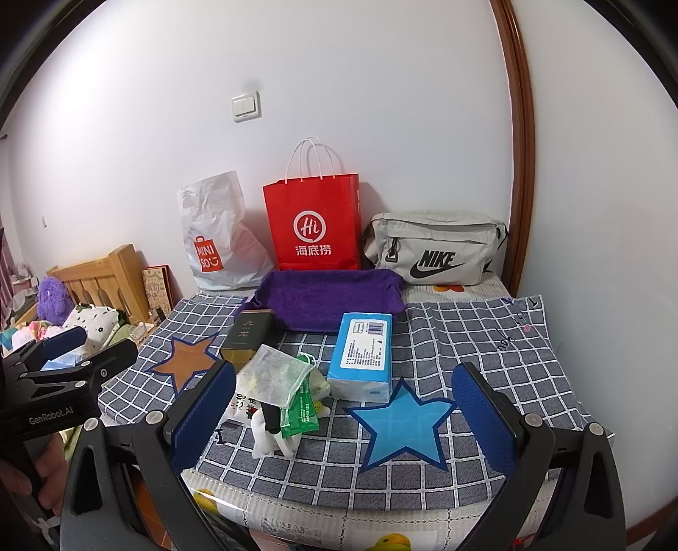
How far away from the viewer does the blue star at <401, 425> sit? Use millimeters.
about 325 millimeters
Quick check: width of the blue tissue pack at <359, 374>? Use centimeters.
about 9.0 centimeters
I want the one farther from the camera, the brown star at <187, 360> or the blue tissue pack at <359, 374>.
the brown star
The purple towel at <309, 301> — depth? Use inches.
about 24.6 inches
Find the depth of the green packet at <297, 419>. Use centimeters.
about 29.6 centimeters
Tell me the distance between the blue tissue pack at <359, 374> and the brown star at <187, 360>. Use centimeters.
about 36.8 centimeters
